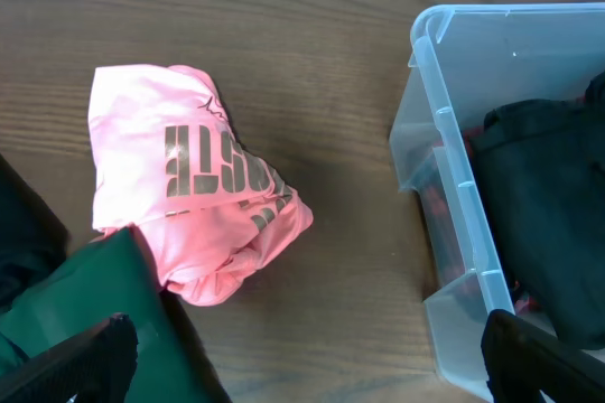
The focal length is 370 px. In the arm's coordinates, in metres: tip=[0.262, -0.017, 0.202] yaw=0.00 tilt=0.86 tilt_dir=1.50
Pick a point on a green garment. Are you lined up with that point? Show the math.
Green garment: at (64, 319)
Spot straight below the gripper: (276, 346)
Error right in the picture: about -0.147 m
Error up in the picture: about 0.014 m
Picture right, in the arm's axes = (cos(yaw), sin(yaw)) = (cos(0.00), sin(0.00)) = (1.000, 0.000)
Picture up, in the arm's axes = (-sin(yaw), cos(yaw)) = (0.000, 1.000)
Move = error right * picture right + error up * picture up = -0.147 * (1.000, 0.000) + 0.014 * (0.000, 1.000) = (-0.147, 0.014) m
New position = tip + move = (0.262, -0.017) + (-0.147, 0.014) = (0.115, -0.003) m
Length of the move = sqrt((-0.147)^2 + 0.014^2) = 0.148 m
Lined up (within 0.02 m)? 0.148 >= 0.02, so no
